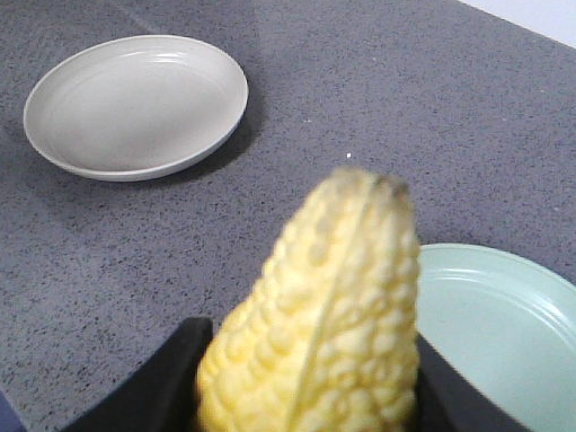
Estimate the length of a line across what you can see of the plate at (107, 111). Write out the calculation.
Actual span ≈ 19.4 cm
Endpoints: (24, 122), (247, 94)
Span in the image = sqrt((247 - 24)^2 + (122 - 94)^2) = 225 px
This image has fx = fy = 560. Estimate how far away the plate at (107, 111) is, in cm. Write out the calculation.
Depth = focal length * actual span / span in the image = 560 * 19.4 / 225 = 48.3 cm
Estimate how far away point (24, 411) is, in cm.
34.8
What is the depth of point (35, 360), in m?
0.369
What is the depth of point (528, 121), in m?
0.516
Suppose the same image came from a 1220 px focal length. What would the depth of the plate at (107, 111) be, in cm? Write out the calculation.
Depth = focal length * actual span / span in the image = 1220 * 19.4 / 225 = 105.2 cm
